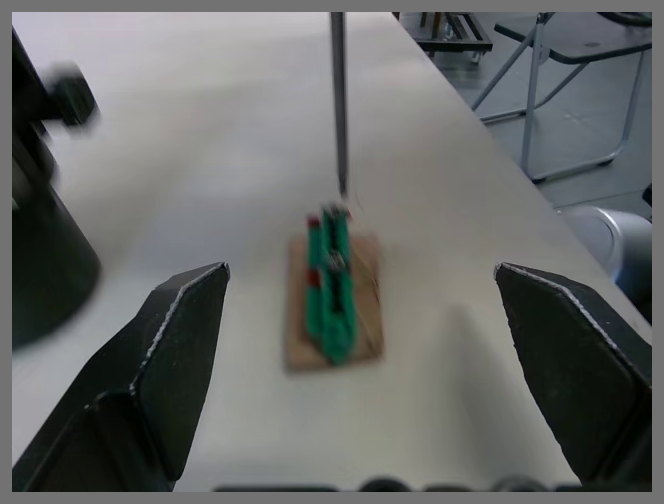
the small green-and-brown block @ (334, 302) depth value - 10.5 centimetres
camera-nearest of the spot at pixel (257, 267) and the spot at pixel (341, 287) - the spot at pixel (341, 287)
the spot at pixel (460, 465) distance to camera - 8.8 centimetres
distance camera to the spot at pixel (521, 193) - 15.1 centimetres
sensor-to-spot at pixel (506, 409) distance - 9.6 centimetres
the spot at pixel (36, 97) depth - 8.7 centimetres
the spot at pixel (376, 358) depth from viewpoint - 10.7 centimetres
